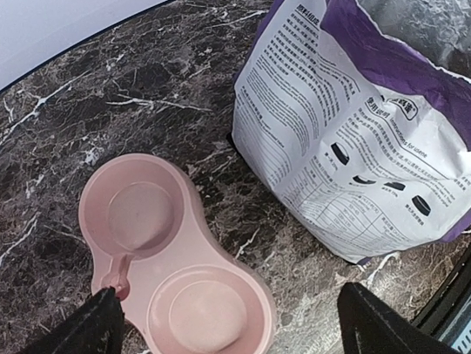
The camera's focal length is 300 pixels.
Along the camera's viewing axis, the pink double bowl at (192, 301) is 32.1 centimeters out.
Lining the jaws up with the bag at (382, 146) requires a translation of 9.6 centimeters to the right and 1.7 centimeters up.
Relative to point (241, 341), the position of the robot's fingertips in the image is higher.
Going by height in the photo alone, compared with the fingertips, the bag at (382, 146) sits higher.
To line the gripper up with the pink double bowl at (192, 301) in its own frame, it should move 4.1 centimeters to the left and 21.1 centimeters down.
